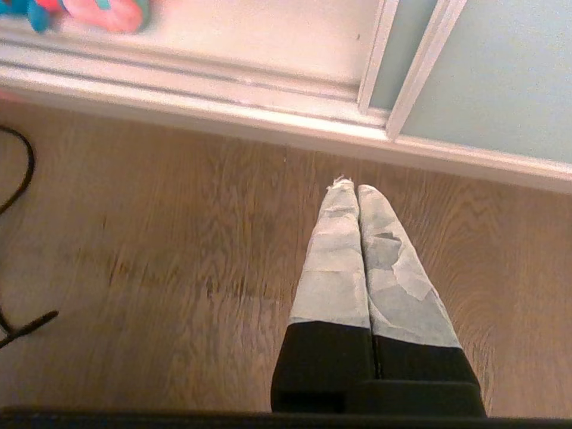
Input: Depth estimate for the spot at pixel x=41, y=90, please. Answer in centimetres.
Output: 72.1 centimeters
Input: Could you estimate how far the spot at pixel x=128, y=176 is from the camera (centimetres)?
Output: 72.9 centimeters
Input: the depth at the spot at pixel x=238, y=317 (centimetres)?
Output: 66.2 centimeters
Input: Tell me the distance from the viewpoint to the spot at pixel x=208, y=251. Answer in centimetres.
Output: 69.1 centimeters
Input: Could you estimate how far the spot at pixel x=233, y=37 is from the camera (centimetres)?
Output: 69.1 centimeters
